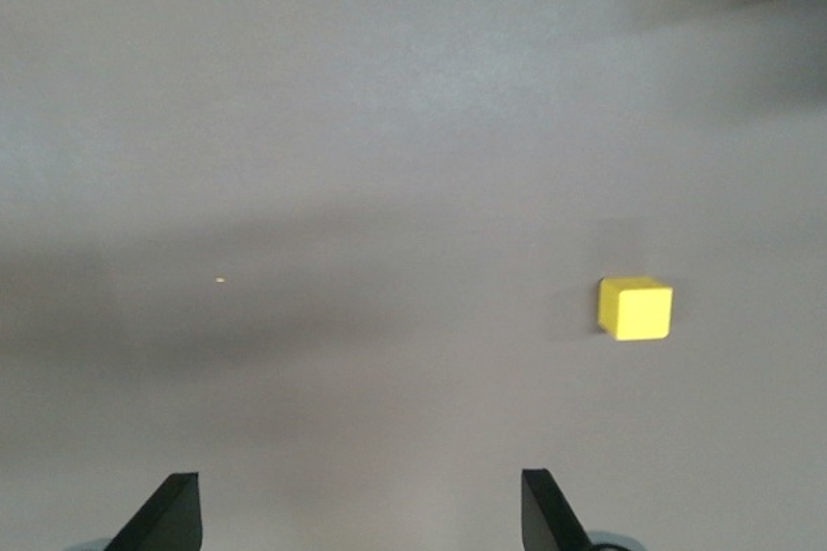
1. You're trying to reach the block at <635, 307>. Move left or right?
Right
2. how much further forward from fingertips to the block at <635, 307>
348 millimeters
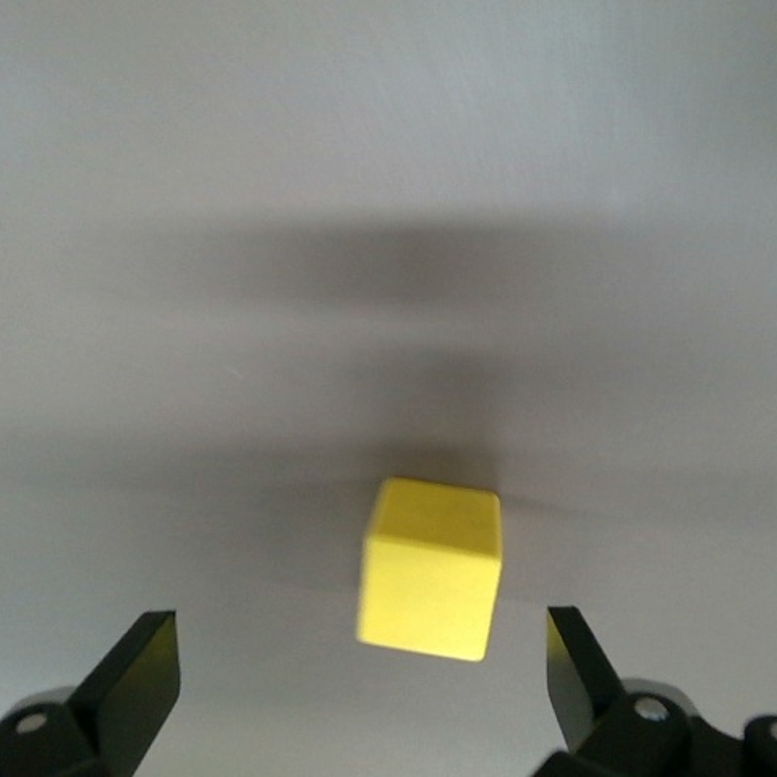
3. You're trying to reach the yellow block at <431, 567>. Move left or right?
Right
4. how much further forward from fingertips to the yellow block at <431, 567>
65 millimeters
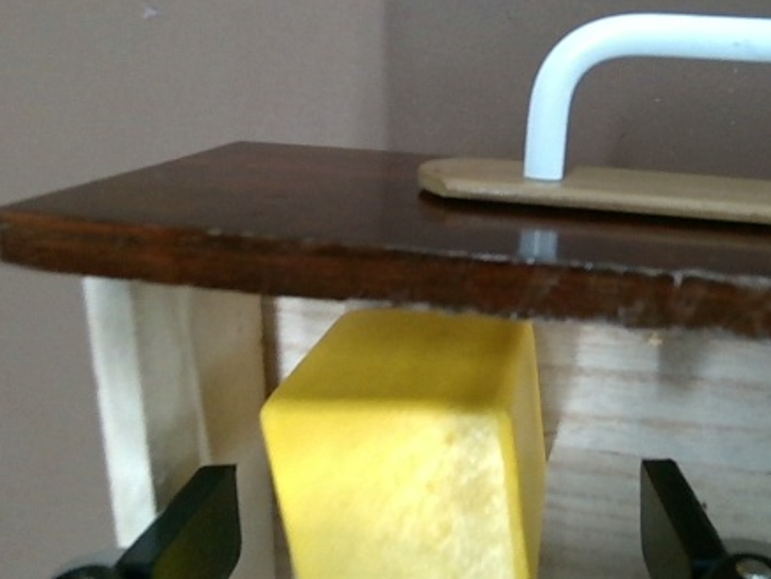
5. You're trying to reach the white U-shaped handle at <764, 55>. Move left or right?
Right
